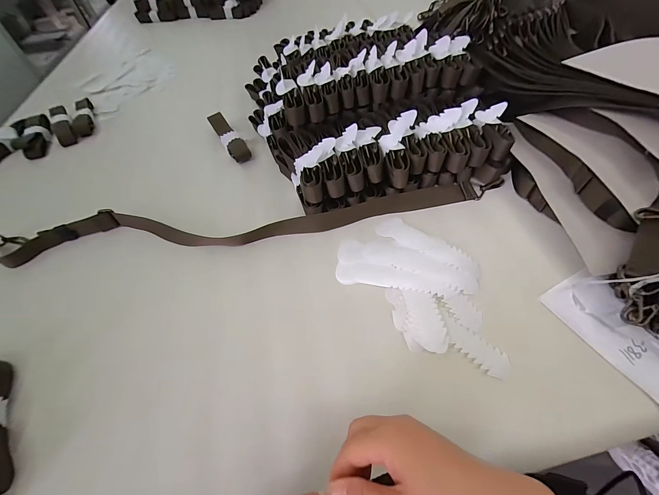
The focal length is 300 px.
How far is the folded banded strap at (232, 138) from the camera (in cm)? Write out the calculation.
Edge pixels: (215, 113), (246, 162)
Actual size ≈ 13.8 cm
Apparent size = √((246 − 215)² + (162 − 113)²) = 58 px
Depth = focal length × actual size / apparent size = 300 × 13.8 / 58 = 71.4 cm
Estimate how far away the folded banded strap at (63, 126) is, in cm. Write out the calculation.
Edge pixels: (54, 107), (69, 146)
Actual size ≈ 11.7 cm
Apparent size = √((69 − 54)² + (146 − 107)²) = 42 px
Depth = focal length × actual size / apparent size = 300 × 11.7 / 42 = 83.6 cm
